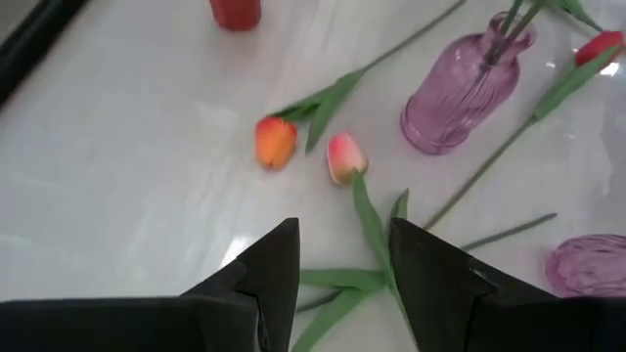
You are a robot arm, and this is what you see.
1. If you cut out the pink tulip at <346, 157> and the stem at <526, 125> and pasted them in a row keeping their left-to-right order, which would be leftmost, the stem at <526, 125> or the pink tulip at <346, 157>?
the pink tulip
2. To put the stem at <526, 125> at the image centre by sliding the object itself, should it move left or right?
left
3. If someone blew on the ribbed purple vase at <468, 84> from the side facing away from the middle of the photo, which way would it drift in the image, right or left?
left
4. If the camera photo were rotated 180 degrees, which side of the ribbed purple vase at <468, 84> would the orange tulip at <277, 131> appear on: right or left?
right
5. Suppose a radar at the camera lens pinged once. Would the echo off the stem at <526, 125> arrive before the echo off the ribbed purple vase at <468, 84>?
no
